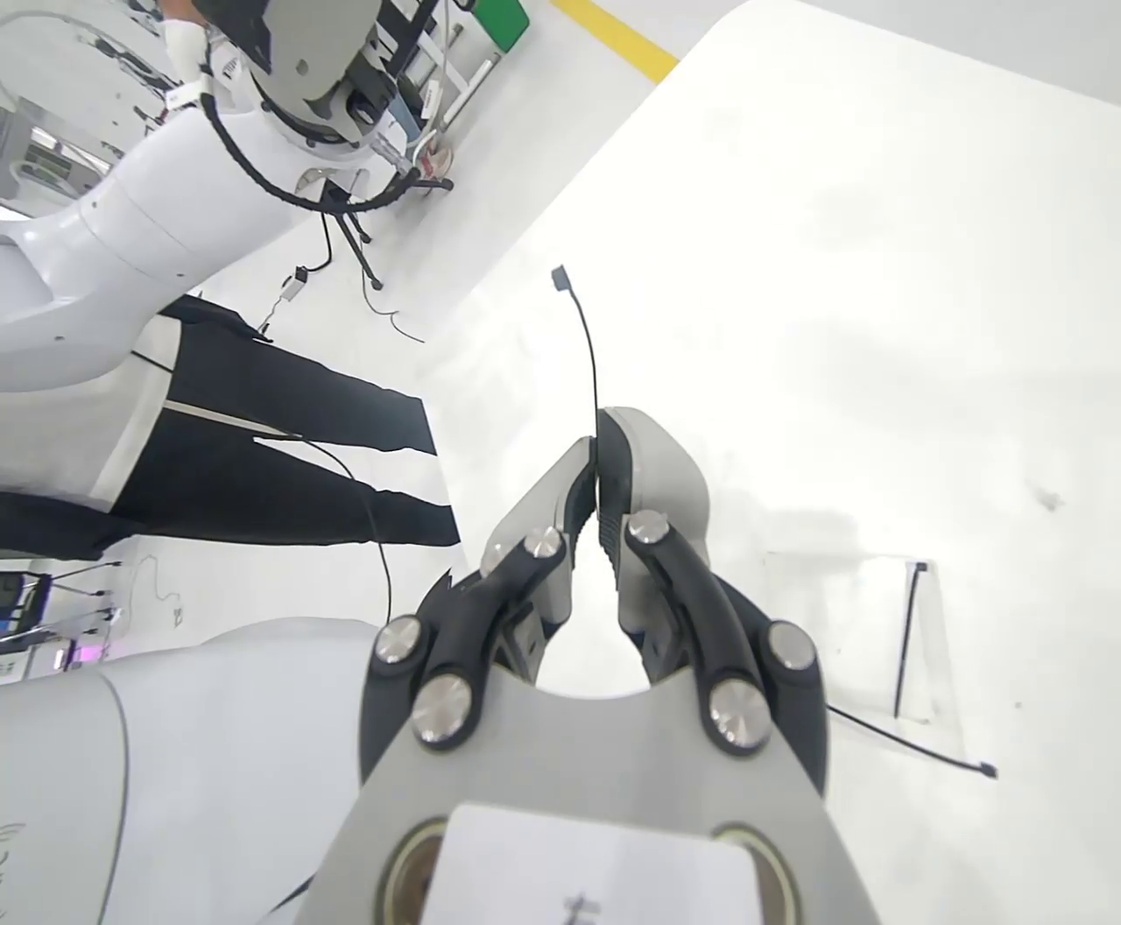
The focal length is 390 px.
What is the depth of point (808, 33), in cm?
36.0
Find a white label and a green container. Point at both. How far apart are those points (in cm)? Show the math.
White label: at (504, 868), depth ~ 4.4 cm
Green container: at (508, 30), depth ~ 198.6 cm
Difference in the image plane ~ 213.4 cm
Depth difference = 198.6 - 4.4 = 194.2 cm
Distance = sqrt(difference in the image plane**2 + depth difference**2) = sqrt(213.4**2 + 194.2**2) = 288.5 cm
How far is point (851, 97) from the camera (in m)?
0.324
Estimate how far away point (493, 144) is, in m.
1.912
